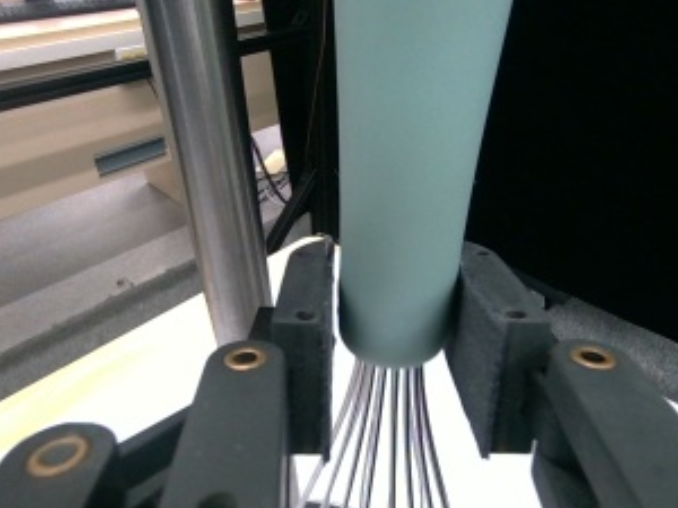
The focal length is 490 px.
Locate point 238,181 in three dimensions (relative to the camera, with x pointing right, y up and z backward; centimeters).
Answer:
(-2.7, 2.0, -13.4)

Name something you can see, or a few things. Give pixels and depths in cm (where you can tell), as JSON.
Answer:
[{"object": "pole", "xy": [202, 152], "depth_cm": 12.8}, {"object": "green handle", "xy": [405, 163], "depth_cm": 7.7}, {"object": "thin wires", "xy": [383, 445]}]

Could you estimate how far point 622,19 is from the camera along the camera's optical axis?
0.91m

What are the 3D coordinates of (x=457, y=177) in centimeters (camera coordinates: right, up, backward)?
(1.9, 1.3, -8.1)

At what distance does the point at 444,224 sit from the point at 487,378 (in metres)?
0.03

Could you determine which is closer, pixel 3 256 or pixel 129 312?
pixel 129 312

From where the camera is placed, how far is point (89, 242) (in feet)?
5.80

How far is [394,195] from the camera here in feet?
0.26

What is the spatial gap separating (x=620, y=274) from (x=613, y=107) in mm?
396

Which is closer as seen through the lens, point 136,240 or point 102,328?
point 102,328

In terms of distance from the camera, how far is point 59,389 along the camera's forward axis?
0.45 m

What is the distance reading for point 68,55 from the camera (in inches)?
45.27

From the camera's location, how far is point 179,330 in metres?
0.50

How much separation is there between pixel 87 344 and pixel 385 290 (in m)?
1.47

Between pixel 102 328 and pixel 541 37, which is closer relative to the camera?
pixel 541 37

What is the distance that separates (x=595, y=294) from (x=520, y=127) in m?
0.46

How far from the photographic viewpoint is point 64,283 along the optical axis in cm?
157.7

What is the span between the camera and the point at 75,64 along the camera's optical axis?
117.0 centimetres
